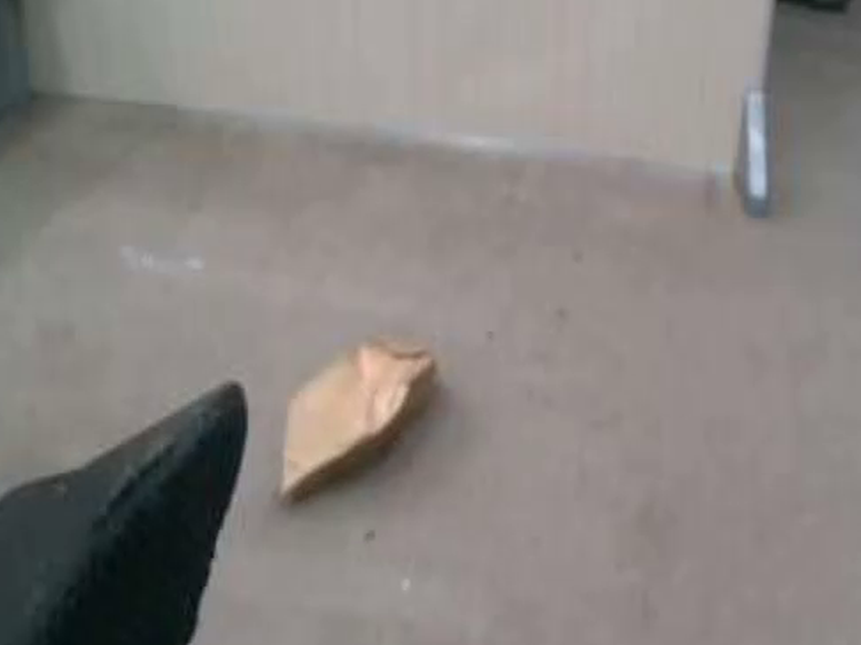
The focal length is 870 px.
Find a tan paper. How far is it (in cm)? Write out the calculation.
Location: (360, 404)
Edge pixels: (284, 466), (428, 351)
Span in the image = √((428 - 284)² + (466 - 351)²) = 184 px
True span ≈ 16.1 cm
Depth = focal length × true span / span in the image = 870 × 16.1 / 184 = 76.1 cm
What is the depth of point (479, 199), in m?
1.285
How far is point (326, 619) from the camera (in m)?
0.670
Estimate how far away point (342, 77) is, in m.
1.486
